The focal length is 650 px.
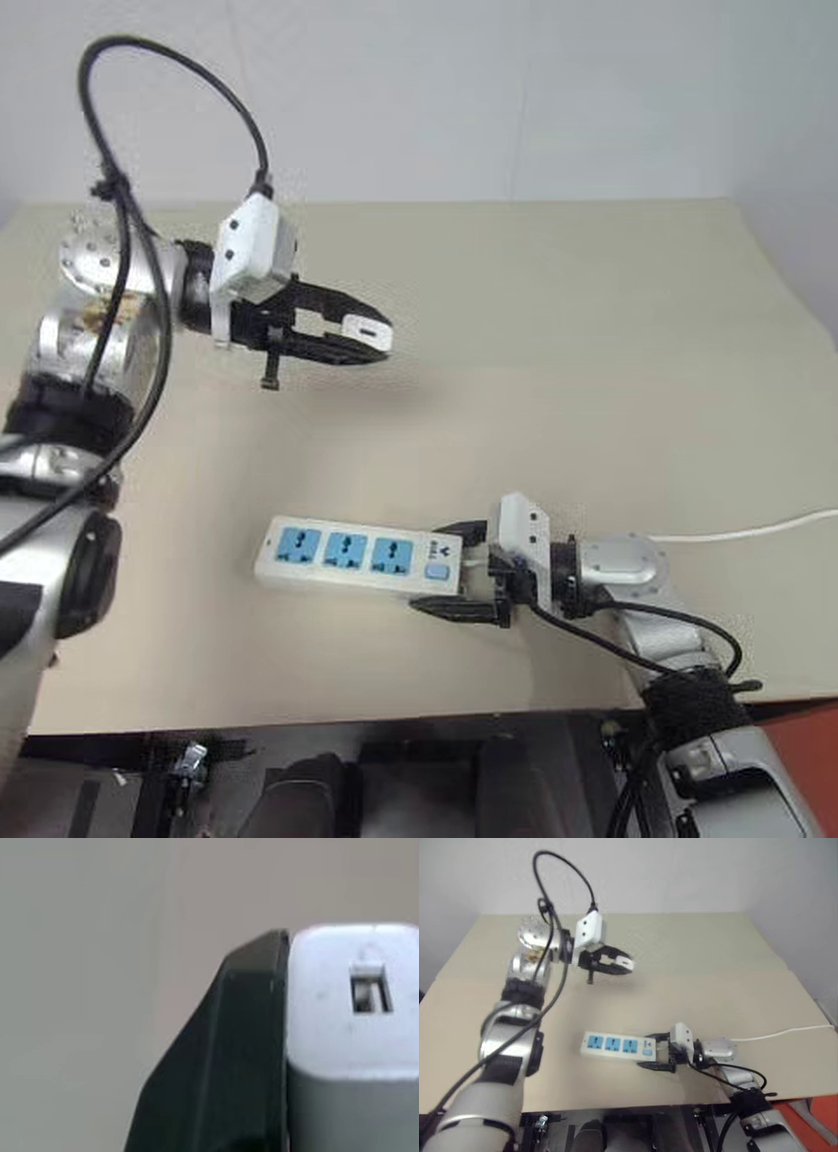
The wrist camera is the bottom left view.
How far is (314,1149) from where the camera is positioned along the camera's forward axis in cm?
7.8

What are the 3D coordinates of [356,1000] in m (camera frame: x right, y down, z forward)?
(0.019, 0.001, 0.082)

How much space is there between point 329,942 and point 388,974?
1.1 cm

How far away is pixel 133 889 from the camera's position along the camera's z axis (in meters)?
0.426

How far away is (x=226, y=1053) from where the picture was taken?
0.070 m

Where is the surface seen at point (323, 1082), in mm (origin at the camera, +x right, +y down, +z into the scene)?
(13, 10, 72)

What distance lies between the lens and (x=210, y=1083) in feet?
0.221

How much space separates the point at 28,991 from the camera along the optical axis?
0.416m

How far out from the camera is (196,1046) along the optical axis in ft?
0.237

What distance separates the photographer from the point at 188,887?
402 mm

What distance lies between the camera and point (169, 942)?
382mm

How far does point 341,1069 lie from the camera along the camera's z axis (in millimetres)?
71

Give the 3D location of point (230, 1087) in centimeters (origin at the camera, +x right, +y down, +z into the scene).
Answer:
(0.2, 0.9, 6.6)
